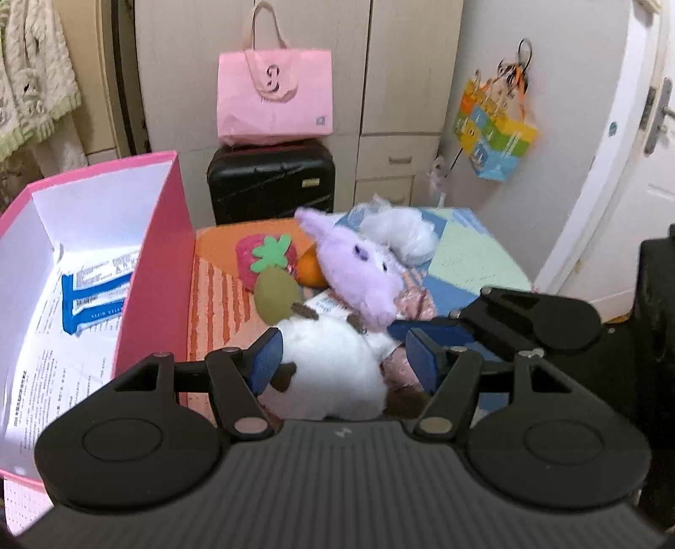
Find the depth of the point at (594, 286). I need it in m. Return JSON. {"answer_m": 0.821}
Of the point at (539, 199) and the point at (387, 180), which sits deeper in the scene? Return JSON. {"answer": "point at (387, 180)"}
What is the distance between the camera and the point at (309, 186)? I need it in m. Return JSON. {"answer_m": 0.843}
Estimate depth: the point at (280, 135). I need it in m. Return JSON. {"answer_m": 0.796}
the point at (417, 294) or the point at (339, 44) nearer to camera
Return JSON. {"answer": "point at (417, 294)"}
